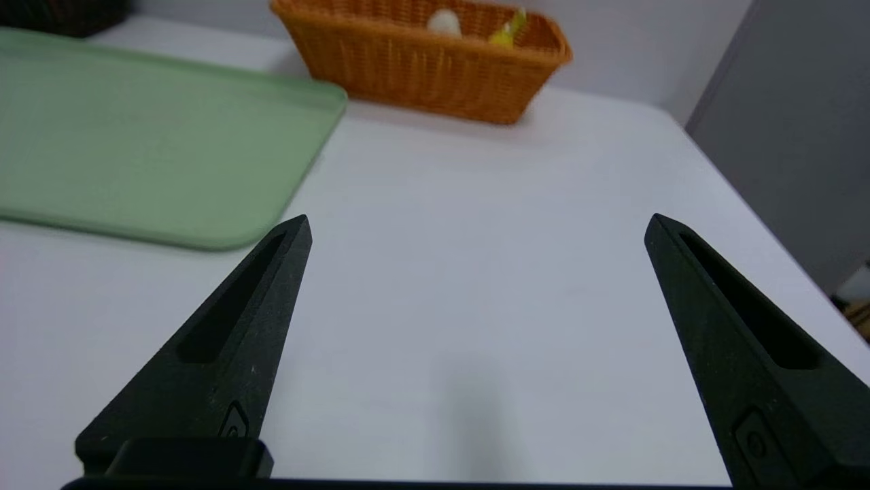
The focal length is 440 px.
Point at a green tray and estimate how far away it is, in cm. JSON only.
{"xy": [161, 147], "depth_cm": 33.5}
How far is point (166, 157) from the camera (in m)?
0.325
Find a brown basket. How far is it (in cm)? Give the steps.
Location: (370, 50)
Endpoints: (286, 28), (552, 73)
Size in pixels = sqrt((552 - 286)**2 + (73 - 28)**2) = 270 px
True size ~ 25.2 cm
Distance = focal length * true size / size in pixels = 440 * 25.2 / 270 = 41.1 cm
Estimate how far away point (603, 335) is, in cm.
25.9
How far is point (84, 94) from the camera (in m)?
0.378
